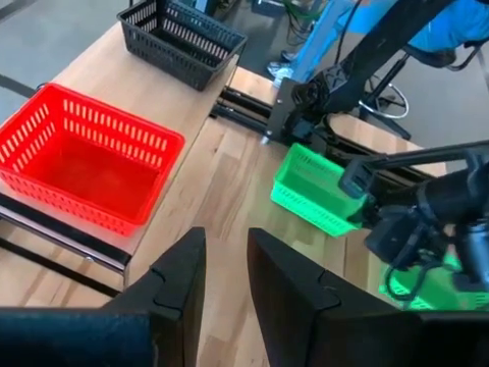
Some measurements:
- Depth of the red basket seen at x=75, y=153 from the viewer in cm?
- Roughly 37.3 cm.
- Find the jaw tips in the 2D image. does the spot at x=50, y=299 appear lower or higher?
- The spot at x=50, y=299 is lower in the 2D image.
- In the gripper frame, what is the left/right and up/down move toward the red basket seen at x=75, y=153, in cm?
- The gripper should go 15.4 cm to the left and 3.7 cm down.
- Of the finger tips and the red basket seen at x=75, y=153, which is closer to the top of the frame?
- The red basket seen at x=75, y=153 is closer to the top edge than the finger tips.
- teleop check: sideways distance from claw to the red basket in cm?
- Something like 15.4 cm to the left.
